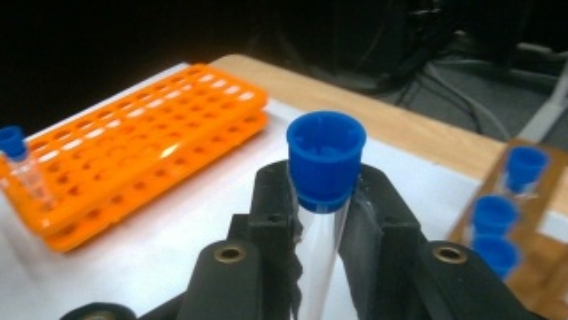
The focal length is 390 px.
Which is smaller in real life, the orange rack seen at x=115, y=156 or the blue cap seen at x=324, y=133? The blue cap
Would a person carrying the blue cap seen at x=324, y=133 over to the orange rack seen at x=115, y=156 have to move it toward the right or the left side of the photo? Left
Destination is the blue cap seen at x=324, y=133. Moving the blue-capped test tube seen at x=7, y=138 there: closer to the camera or farther from the camera? Closer
Would you say the blue cap seen at x=324, y=133 is farther from the viewer than the orange rack seen at x=115, y=156, or closer to the viewer? Closer
With respect to the orange rack seen at x=115, y=156, is the blue-capped test tube seen at x=7, y=138 on the right or the left as seen in the photo? Left
